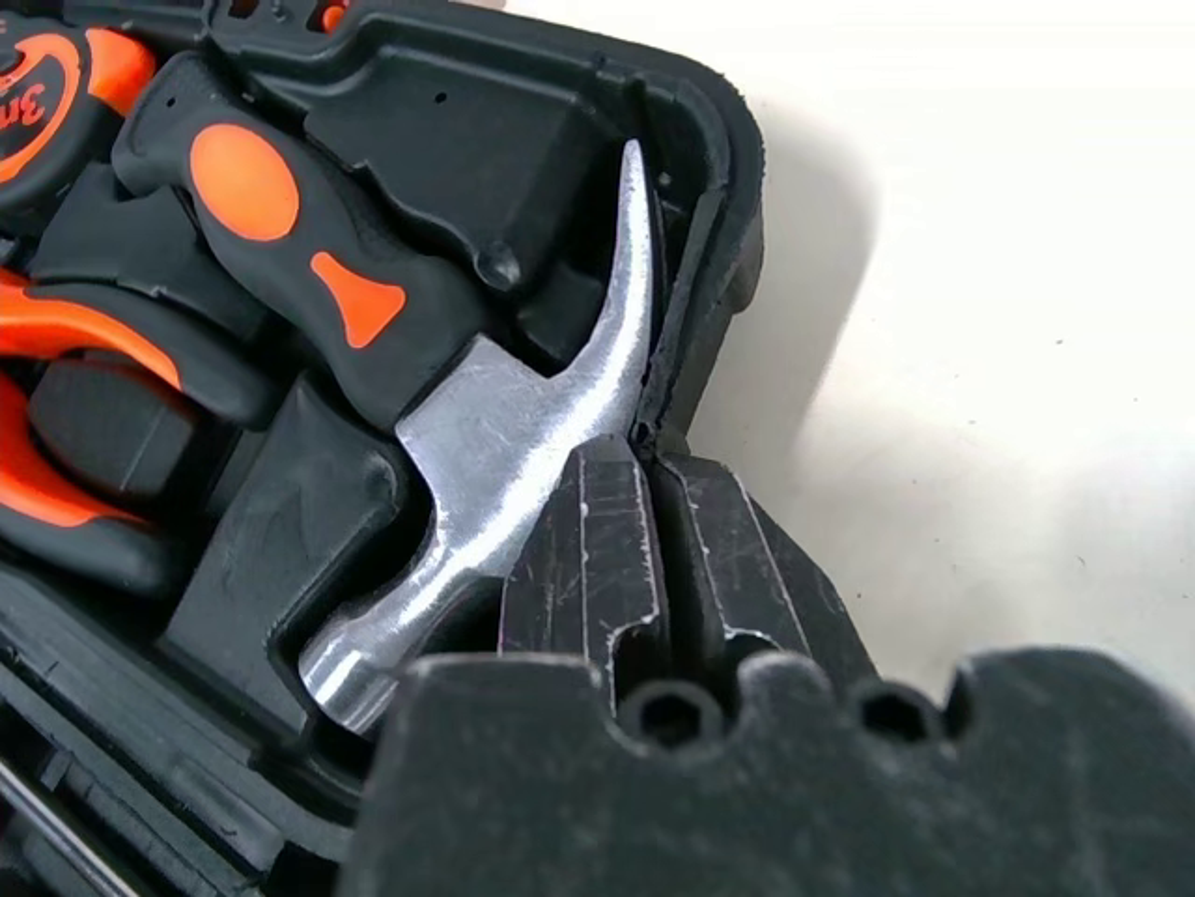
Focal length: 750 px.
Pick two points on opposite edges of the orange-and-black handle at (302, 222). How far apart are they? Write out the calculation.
Real span ~ 2.8 cm
Endpoints: (243, 284), (346, 178)
Span in the image = sqrt((346 - 243)**2 + (284 - 178)**2) = 148 px
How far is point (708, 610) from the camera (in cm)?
6.5
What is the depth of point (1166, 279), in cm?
10.8
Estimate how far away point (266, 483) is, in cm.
13.0
